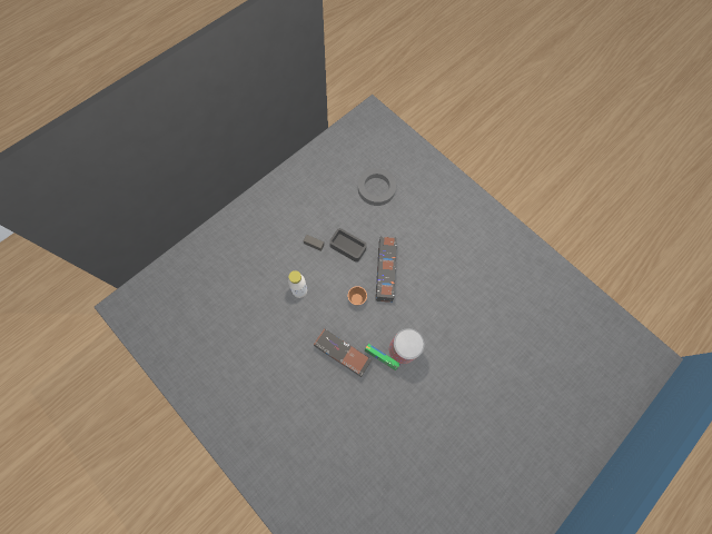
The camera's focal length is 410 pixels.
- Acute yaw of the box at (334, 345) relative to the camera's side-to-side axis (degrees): 33°
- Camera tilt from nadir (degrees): 19°
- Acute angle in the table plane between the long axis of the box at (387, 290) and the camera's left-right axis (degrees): 86°
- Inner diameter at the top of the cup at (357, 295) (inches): 1.9 in
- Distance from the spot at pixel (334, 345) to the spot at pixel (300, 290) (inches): 6.5 in
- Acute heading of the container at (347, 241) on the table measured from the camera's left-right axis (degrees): 31°
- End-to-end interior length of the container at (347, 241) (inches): 3.3 in
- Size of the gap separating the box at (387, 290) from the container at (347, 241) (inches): 1.4 in
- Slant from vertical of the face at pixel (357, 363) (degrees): 89°
